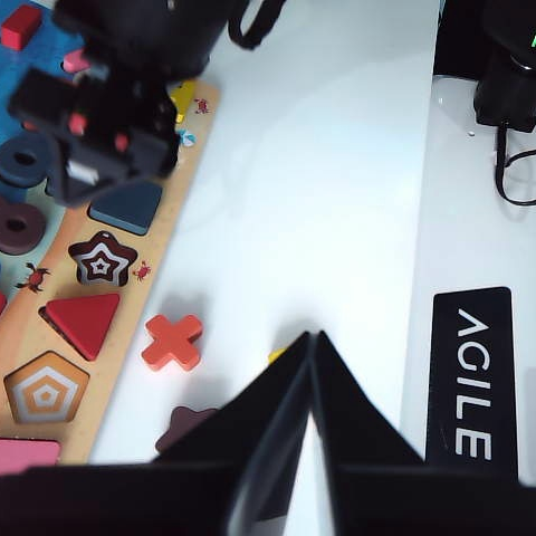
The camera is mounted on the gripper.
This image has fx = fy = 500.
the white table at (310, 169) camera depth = 50.1 cm.
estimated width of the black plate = 8.4 cm.
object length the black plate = 17.2 cm.
